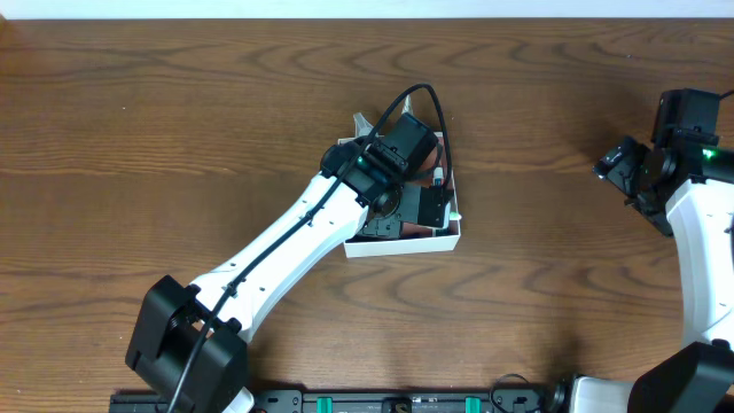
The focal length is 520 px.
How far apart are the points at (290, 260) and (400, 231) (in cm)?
27.1
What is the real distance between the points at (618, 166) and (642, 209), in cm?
6.5
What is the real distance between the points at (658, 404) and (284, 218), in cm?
36.3
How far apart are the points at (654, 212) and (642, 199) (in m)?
0.043
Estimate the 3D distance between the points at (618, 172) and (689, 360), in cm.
35.8
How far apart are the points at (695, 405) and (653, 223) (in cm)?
34.5
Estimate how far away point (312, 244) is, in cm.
48.4
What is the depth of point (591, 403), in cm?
63.3
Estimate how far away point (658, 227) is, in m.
0.702
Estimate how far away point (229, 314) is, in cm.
42.8
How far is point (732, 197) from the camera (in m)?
0.498
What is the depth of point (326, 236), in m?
0.495
